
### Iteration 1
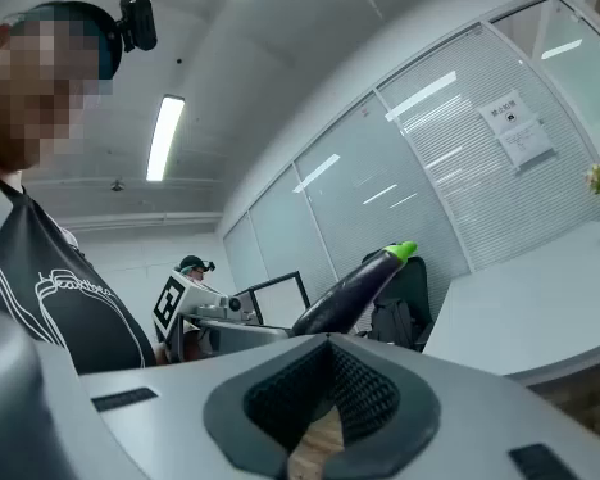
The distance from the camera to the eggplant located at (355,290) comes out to 15 cm.
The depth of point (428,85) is 107 cm.
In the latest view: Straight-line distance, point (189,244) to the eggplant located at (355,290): 410 cm.

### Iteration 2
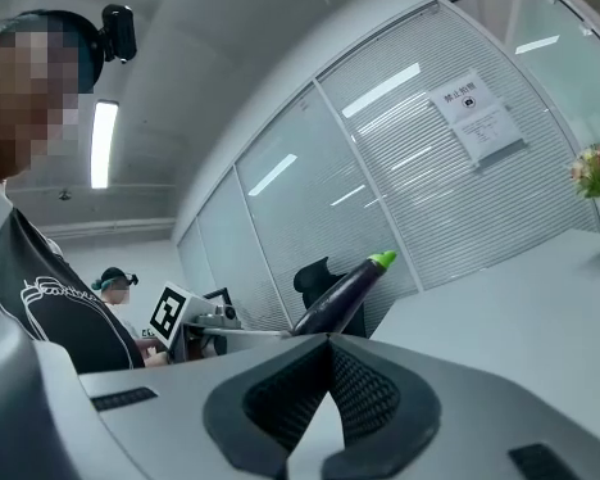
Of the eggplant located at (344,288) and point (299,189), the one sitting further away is point (299,189).
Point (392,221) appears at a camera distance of 104 cm.
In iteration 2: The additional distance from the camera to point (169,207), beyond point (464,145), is 286 cm.
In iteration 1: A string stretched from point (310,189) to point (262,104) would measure 177 cm.
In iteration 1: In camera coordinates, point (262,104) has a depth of 263 cm.
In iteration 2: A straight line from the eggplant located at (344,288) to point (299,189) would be 137 cm long.
